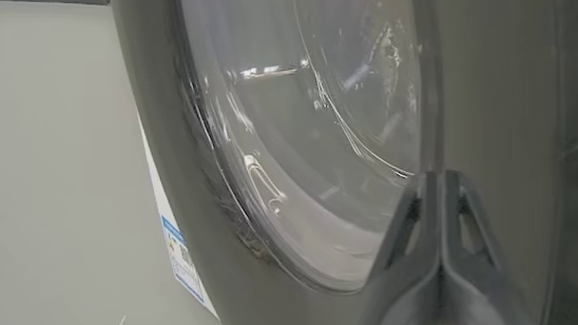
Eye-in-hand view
> what depth is the spot at pixel (11, 324) at
[centimetres]
78.2 centimeters
> what depth is the spot at pixel (84, 142) at
[centimetres]
96.9 centimeters
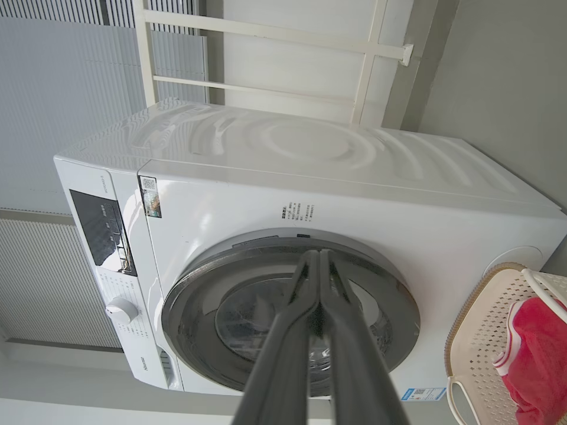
> what depth is the spot at pixel (182, 78) at
[centimetres]
130.8 centimeters
> what depth is the spot at pixel (138, 92) at
[centimetres]
136.2 centimeters
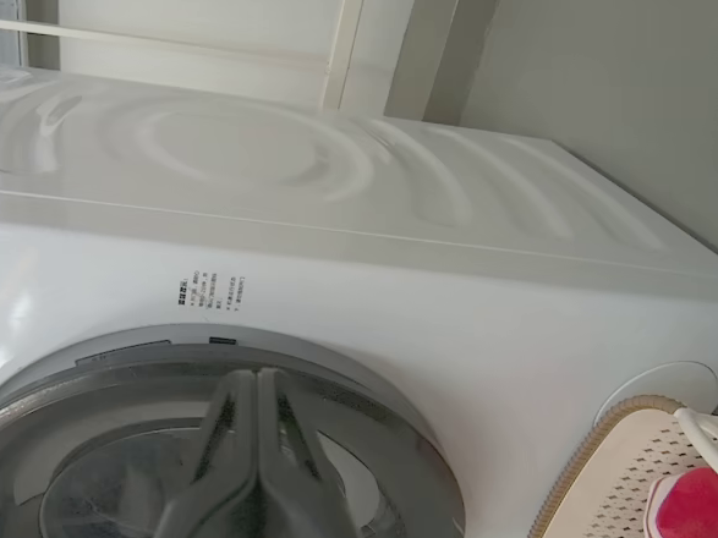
> what depth is the spot at pixel (302, 116) at
[centimetres]
82.4 centimeters
> what depth is the spot at pixel (519, 374) at
[centimetres]
51.4 centimeters
